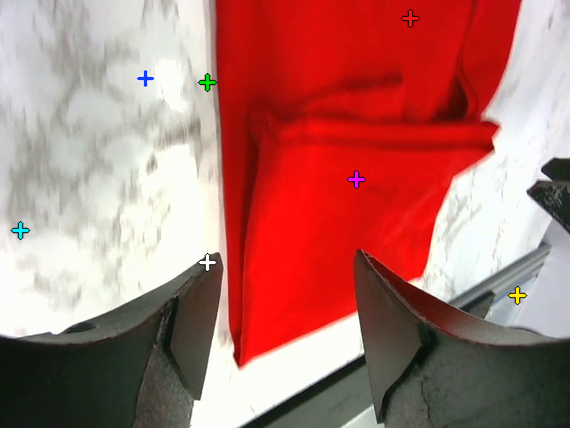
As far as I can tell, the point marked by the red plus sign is 206 mm from the camera.
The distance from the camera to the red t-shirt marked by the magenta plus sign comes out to 234 mm.
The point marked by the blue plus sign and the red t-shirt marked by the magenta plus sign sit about 139 mm from each other.
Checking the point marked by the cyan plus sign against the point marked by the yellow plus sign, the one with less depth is the point marked by the cyan plus sign.
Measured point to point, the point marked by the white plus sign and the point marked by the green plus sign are 96 mm apart.
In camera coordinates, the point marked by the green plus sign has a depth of 174 mm.
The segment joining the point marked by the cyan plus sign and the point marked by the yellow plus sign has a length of 813 mm.
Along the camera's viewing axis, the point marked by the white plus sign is 129 mm out.
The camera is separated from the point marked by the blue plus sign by 158 mm.
